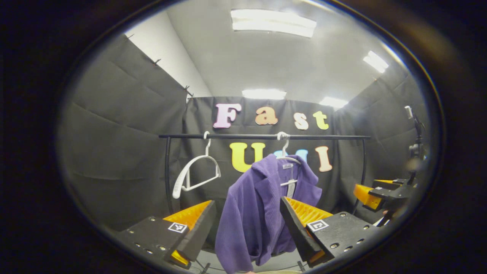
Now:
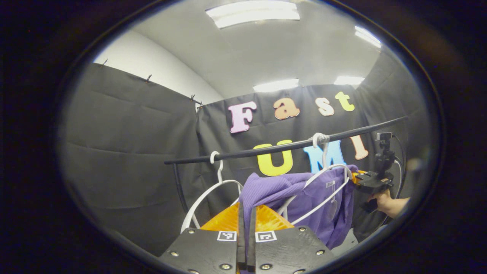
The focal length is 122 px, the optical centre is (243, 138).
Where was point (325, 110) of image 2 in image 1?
[300, 124]
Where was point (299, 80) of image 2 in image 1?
[286, 94]
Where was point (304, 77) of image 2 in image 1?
[292, 91]
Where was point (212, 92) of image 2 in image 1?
[204, 87]
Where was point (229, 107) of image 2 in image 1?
[217, 104]
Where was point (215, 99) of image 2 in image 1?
[205, 95]
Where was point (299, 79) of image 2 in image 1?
[287, 93]
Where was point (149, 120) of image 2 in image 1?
[146, 100]
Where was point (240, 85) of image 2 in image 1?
[231, 87]
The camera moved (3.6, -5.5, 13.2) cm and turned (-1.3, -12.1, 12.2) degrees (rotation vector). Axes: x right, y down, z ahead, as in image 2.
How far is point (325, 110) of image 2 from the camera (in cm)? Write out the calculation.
Same point in image 1: (300, 124)
Lens distortion: too large to triangulate
Estimated depth ≈ 93.4 cm
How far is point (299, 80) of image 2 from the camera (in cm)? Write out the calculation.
Same point in image 1: (286, 94)
Lens distortion: too large to triangulate
Estimated depth ≈ 250.8 cm
